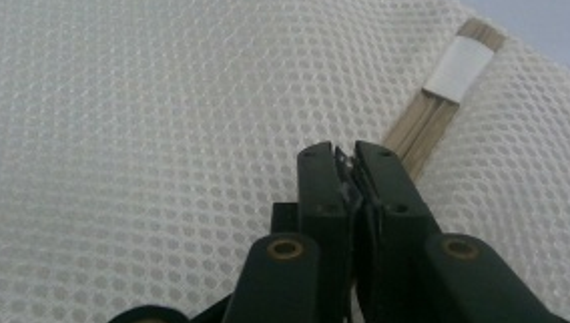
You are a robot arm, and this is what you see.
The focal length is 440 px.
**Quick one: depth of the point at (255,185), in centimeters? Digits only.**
11.4

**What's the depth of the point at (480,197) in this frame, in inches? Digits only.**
4.5

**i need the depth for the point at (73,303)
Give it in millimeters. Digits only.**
104

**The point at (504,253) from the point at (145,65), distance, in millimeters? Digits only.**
113

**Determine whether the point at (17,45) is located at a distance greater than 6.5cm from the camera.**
yep

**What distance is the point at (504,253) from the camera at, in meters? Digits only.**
0.105

